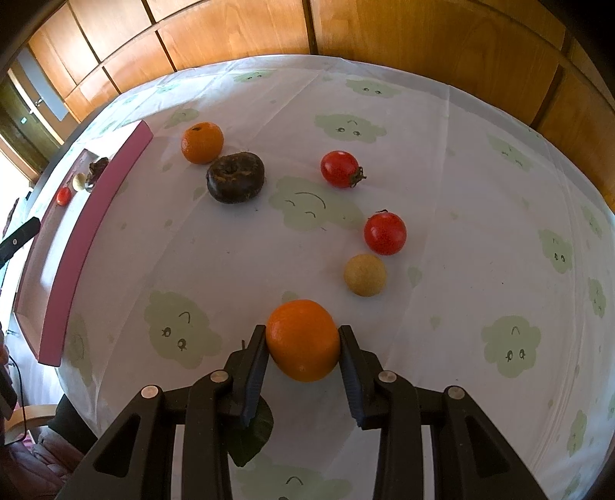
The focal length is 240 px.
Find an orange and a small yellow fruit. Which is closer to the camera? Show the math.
Orange: at (302, 335), depth ~ 10.0 cm
Small yellow fruit: at (364, 271), depth ~ 12.1 cm
Compare the depths: 10.0 < 12.1
Answer: orange
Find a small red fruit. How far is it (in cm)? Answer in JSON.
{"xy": [385, 230], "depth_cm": 12.6}
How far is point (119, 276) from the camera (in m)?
0.154
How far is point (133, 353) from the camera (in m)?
0.131
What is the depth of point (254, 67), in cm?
26.4
